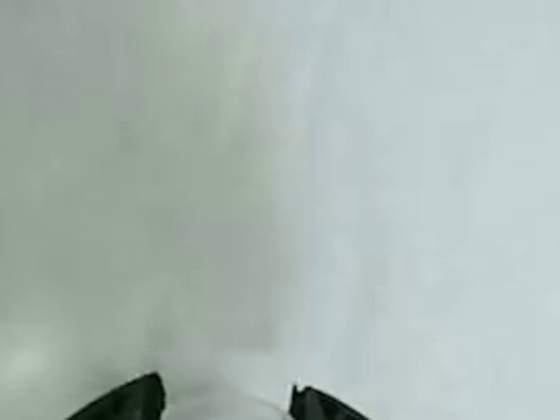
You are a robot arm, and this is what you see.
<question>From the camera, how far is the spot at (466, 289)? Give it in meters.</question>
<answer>0.148 m</answer>
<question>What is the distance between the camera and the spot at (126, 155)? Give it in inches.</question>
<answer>5.7 in</answer>
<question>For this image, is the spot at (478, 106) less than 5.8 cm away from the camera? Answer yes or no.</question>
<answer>No</answer>
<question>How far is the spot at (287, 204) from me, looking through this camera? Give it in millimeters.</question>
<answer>145 mm</answer>
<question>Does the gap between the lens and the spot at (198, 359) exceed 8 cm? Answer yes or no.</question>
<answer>Yes</answer>
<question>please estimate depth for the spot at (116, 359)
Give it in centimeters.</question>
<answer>15.1 cm</answer>
